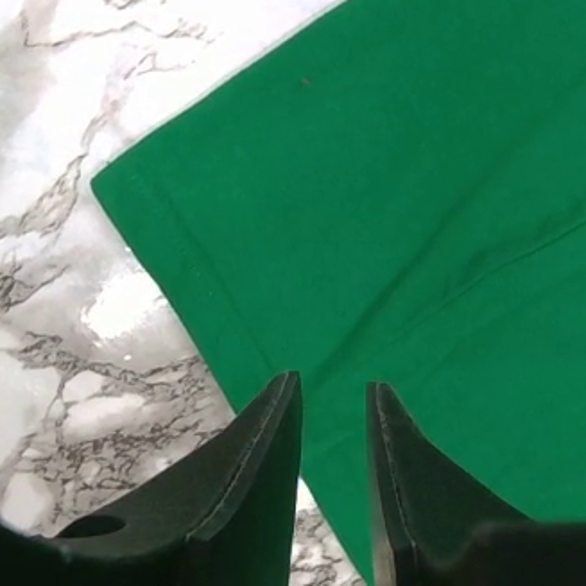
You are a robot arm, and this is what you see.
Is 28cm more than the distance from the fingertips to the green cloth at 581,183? Yes
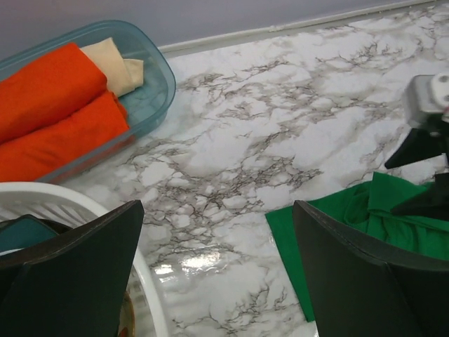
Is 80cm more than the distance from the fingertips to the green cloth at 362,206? Yes
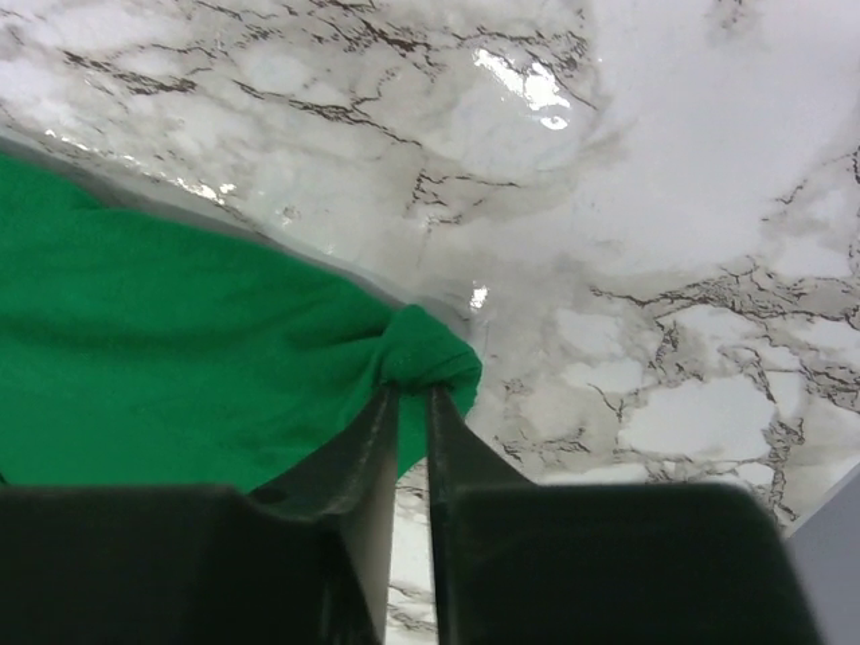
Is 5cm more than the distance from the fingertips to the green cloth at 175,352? No
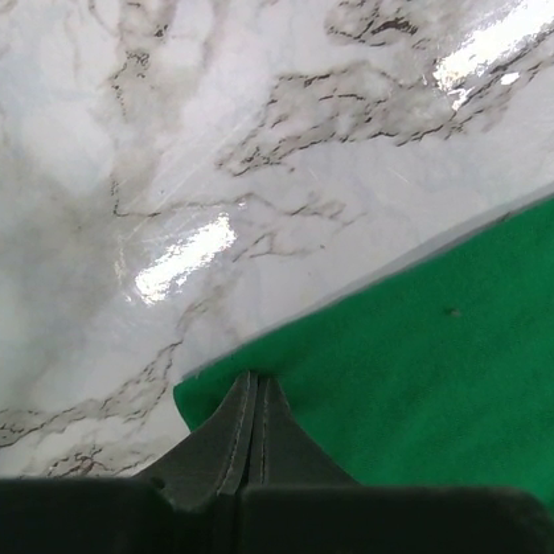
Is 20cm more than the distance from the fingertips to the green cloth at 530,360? Yes
